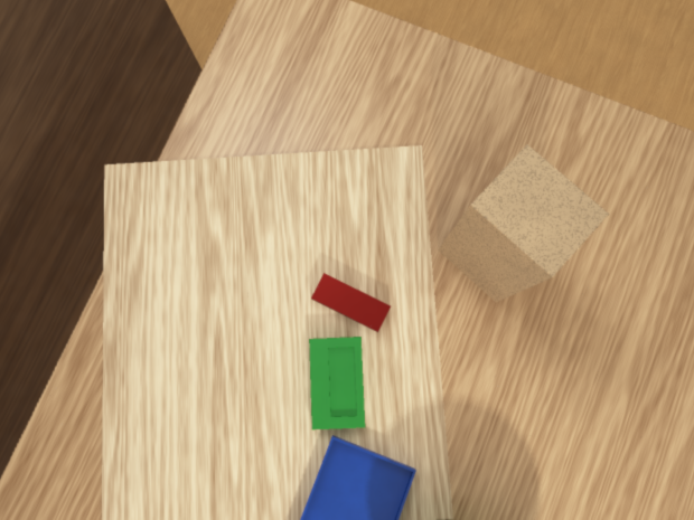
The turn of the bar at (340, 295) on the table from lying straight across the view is 27 deg.
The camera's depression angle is 81 deg.
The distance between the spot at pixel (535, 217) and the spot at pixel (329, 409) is 318 mm.
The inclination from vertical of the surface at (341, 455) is 90 deg.
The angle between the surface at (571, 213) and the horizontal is 0 deg.
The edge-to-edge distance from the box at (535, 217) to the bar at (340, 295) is 87 mm.
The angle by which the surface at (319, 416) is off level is 0 deg.
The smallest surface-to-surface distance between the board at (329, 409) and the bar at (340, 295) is 13 mm.
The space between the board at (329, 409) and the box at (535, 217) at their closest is 135 mm.
